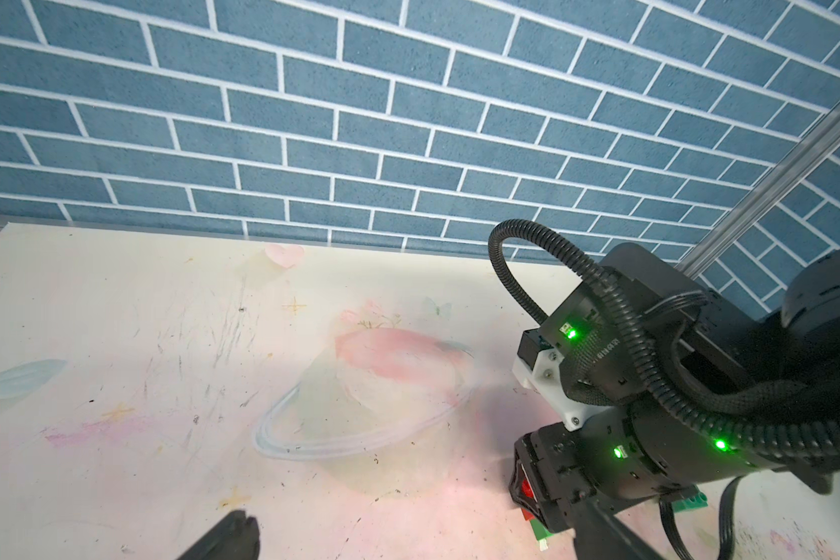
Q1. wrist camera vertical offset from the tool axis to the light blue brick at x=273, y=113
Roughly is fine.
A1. Up by 0.11 m.

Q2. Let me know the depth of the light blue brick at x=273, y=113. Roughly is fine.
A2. 0.39 m.

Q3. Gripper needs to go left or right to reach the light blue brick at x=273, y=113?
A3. Left.

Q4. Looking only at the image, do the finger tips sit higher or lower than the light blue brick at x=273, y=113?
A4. Lower.

